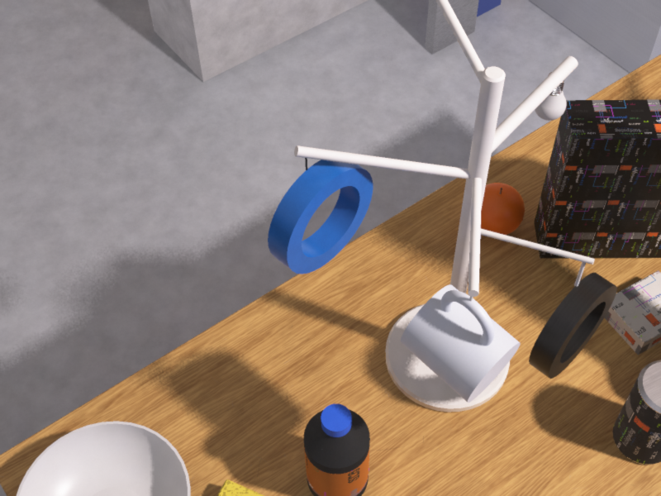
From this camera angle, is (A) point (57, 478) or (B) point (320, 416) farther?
(A) point (57, 478)

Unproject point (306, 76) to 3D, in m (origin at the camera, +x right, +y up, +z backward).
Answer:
(-0.063, 0.460, -2.509)

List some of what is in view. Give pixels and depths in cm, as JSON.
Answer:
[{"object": "bottle", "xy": [337, 452], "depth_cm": 92.4}, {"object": "mug", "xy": [459, 342], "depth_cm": 80.7}, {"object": "box", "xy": [638, 313], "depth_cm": 111.7}]

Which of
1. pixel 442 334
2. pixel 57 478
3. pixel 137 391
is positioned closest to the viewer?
pixel 442 334

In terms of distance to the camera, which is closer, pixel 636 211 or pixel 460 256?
pixel 460 256

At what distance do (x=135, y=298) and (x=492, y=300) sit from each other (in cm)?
112.0

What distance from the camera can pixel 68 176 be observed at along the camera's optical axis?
2306mm

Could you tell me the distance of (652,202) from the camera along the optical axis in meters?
1.11

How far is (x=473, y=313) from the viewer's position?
78.2cm

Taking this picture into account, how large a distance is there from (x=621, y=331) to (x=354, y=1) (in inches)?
69.04

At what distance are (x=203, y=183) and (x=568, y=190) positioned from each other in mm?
1330

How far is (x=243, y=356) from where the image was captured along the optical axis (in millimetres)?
1123

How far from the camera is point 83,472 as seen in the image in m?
1.02

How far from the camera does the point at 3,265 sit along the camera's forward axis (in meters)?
2.14

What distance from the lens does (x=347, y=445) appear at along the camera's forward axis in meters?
0.92

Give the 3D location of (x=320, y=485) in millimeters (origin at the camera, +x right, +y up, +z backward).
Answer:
(-11, -248, -976)

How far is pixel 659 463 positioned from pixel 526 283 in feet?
0.88

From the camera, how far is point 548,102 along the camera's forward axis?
35.31 inches
